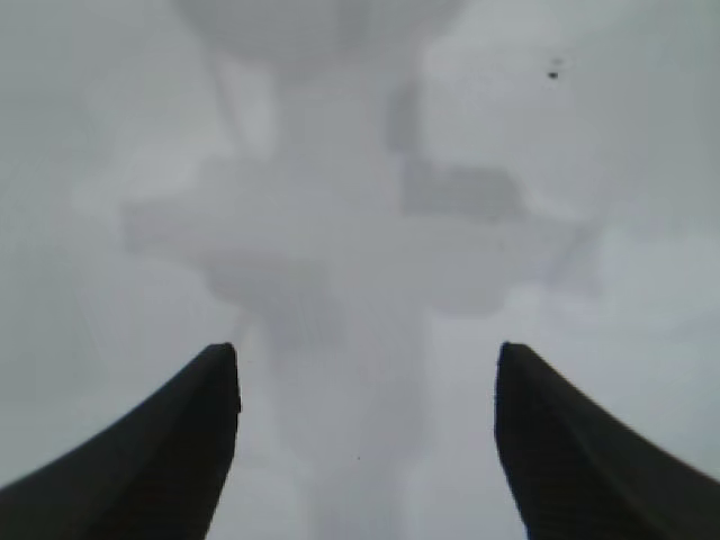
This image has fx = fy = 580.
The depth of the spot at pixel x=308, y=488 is 24.6 cm.
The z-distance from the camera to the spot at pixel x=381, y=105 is 18.7 cm.
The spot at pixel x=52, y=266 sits 21.8 cm from the camera.
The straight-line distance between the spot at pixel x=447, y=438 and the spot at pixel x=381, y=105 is 13.1 cm.
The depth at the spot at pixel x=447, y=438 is 23.1 cm.
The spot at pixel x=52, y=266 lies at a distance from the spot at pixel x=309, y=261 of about 9.7 cm.
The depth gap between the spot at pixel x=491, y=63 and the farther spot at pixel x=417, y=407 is 4.7 cm.
